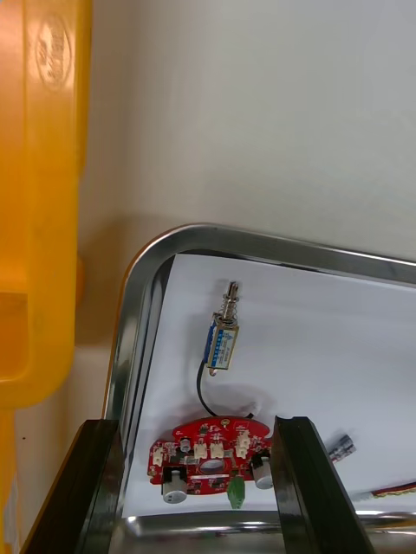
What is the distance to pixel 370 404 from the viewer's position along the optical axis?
0.253 metres

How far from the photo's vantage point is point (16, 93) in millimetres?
153

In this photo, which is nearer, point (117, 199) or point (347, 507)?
point (347, 507)

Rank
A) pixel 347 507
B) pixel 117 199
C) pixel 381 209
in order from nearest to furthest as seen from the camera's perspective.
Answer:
pixel 347 507, pixel 117 199, pixel 381 209

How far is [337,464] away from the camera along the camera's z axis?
0.888 ft

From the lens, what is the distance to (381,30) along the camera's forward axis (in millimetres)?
170

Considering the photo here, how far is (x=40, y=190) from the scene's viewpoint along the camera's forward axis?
10.8 centimetres

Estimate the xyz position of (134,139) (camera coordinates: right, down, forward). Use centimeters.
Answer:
(-3.2, -6.4, 16.9)

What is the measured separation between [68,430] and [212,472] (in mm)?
107

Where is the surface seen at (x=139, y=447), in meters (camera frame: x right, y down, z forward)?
(-0.042, 0.122, 0.232)

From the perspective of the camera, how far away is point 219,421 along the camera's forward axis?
216 millimetres

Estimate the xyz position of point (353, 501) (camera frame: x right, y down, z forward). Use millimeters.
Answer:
(133, 202, 291)

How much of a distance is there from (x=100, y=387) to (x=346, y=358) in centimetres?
16.5

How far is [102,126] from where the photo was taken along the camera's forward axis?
16.5 centimetres

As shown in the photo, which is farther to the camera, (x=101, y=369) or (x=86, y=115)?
(x=101, y=369)

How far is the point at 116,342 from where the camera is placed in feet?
0.561

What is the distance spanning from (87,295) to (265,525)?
242mm

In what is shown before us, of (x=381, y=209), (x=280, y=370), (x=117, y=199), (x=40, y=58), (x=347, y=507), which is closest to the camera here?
(x=347, y=507)

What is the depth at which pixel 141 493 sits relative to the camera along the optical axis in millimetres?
248

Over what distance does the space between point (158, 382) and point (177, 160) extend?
13.5 centimetres

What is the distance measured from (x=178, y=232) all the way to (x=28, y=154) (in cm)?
7.1

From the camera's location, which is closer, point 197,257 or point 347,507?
point 347,507
